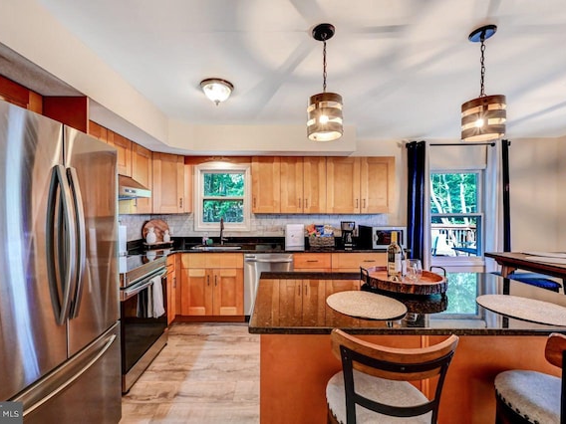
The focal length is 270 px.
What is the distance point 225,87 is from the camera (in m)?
2.28

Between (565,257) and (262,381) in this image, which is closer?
(262,381)

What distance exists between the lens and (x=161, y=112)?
117 inches

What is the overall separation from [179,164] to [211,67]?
184cm

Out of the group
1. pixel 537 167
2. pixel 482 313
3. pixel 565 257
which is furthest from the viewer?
pixel 537 167

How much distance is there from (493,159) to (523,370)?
3.71m

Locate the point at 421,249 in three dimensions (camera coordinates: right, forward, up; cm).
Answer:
(194, 393, -53)

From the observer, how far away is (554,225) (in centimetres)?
419

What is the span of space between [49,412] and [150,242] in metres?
2.48

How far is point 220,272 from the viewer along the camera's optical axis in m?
3.38

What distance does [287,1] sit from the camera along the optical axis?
4.72 ft

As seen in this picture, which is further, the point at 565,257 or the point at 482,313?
the point at 565,257

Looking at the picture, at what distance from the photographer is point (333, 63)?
2043 millimetres

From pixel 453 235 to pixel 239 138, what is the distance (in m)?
3.56

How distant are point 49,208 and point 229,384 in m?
1.88

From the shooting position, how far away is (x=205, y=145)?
3404 millimetres

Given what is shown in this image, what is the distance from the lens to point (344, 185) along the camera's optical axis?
3.84 metres

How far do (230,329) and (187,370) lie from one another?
859mm

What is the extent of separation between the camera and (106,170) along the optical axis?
1.59 metres

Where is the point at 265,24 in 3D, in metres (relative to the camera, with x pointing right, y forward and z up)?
(-0.11, 1.61, 1.11)

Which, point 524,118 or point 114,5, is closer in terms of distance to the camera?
point 114,5

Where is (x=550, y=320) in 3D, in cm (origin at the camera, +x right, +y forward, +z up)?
(116, 123, -47)

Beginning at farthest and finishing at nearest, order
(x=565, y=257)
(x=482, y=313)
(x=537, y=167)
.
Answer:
1. (x=537, y=167)
2. (x=565, y=257)
3. (x=482, y=313)
